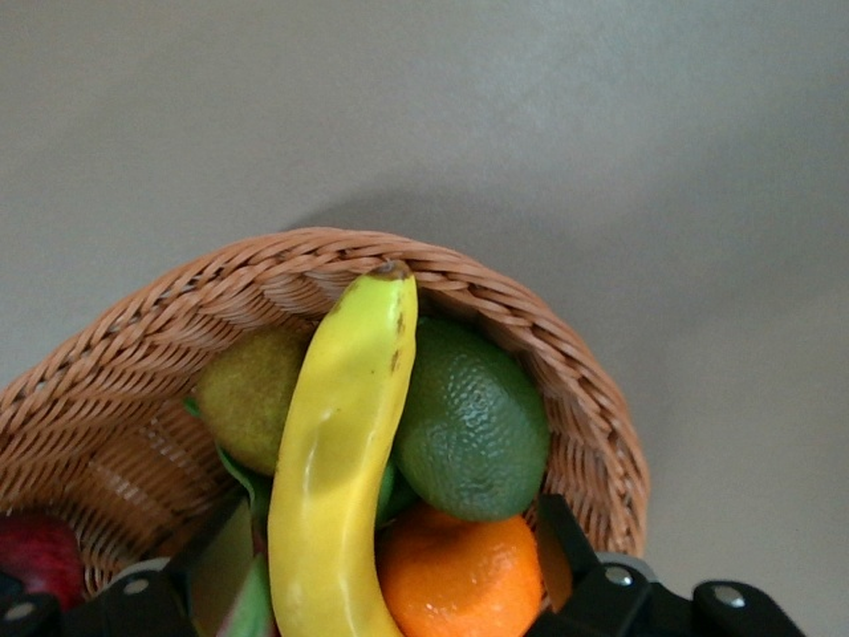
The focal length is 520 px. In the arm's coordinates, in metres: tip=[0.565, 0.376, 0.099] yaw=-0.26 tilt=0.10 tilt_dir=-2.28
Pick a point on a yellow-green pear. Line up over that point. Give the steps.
Yellow-green pear: at (254, 398)
Spot straight below the gripper: (402, 457)
Error right in the picture ≈ -0.057 m
Error up in the picture ≈ 0.023 m
Picture right, in the arm's axes = (cos(yaw), sin(yaw)) = (cos(-0.26), sin(-0.26)) = (0.966, -0.257)
Picture up, in the arm's axes = (-sin(yaw), cos(yaw)) = (0.257, 0.966)
Move = error right × picture right + error up × picture up = -0.057 × (0.966, -0.257) + 0.023 × (0.257, 0.966) = (-0.049, 0.037) m
Target = tip + move = (0.565, 0.376) + (-0.049, 0.037) = (0.516, 0.413) m
Distance to move = √((-0.049)² + 0.037²) = 0.061 m
Already lined up (within 0.02 m)? 0.061 ≥ 0.02, so no
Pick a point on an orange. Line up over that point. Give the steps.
Orange: at (464, 576)
Spot straight below the gripper: (402, 457)
Error right in the picture ≈ 0.025 m
Error up in the picture ≈ -0.049 m
Picture right, in the arm's axes = (cos(yaw), sin(yaw)) = (cos(-0.26), sin(-0.26)) = (0.966, -0.257)
Picture up, in the arm's axes = (-sin(yaw), cos(yaw)) = (0.257, 0.966)
Move = error right × picture right + error up × picture up = 0.025 × (0.966, -0.257) + (-0.049) × (0.257, 0.966) = (0.012, -0.054) m
Target = tip + move = (0.565, 0.376) + (0.012, -0.054) = (0.577, 0.322) m
Distance to move = √(0.012² + (-0.054)²) = 0.055 m
Already lined up (within 0.02 m)? 0.055 ≥ 0.02, so no
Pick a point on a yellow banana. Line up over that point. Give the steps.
Yellow banana: at (337, 465)
Spot straight below the gripper: (402, 457)
Error right in the picture ≈ -0.019 m
Error up in the picture ≈ 0.012 m
Picture right, in the arm's axes = (cos(yaw), sin(yaw)) = (cos(-0.26), sin(-0.26)) = (0.966, -0.257)
Picture up, in the arm's axes = (-sin(yaw), cos(yaw)) = (0.257, 0.966)
Move = error right × picture right + error up × picture up = -0.019 × (0.966, -0.257) + 0.012 × (0.257, 0.966) = (-0.015, 0.016) m
Target = tip + move = (0.565, 0.376) + (-0.015, 0.016) = (0.550, 0.392) m
Distance to move = √((-0.015)² + 0.016²) = 0.022 m
Already lined up (within 0.02 m)? 0.022 ≥ 0.02, so no
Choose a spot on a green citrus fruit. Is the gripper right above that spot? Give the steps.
Green citrus fruit: at (470, 418)
Spot straight below the gripper: (402, 457)
Error right in the picture ≈ 0.026 m
Error up in the picture ≈ 0.018 m
Picture right, in the arm's axes = (cos(yaw), sin(yaw)) = (cos(-0.26), sin(-0.26)) = (0.966, -0.257)
Picture up, in the arm's axes = (-sin(yaw), cos(yaw)) = (0.257, 0.966)
Move = error right × picture right + error up × picture up = 0.026 × (0.966, -0.257) + 0.018 × (0.257, 0.966) = (0.030, 0.011) m
Target = tip + move = (0.565, 0.376) + (0.030, 0.011) = (0.595, 0.387) m
Distance to move = √(0.030² + 0.011²) = 0.032 m
Lined up (within 0.02 m)? 0.032 ≥ 0.02, so no
